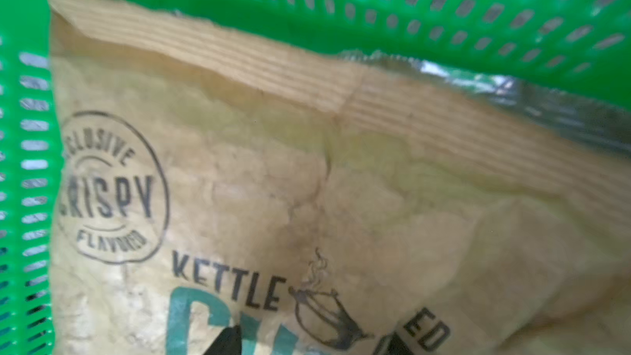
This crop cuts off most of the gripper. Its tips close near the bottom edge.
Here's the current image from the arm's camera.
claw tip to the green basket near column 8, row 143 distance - 4.8 inches
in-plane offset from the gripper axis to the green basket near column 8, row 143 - 4.0 inches to the left and 2.5 inches up
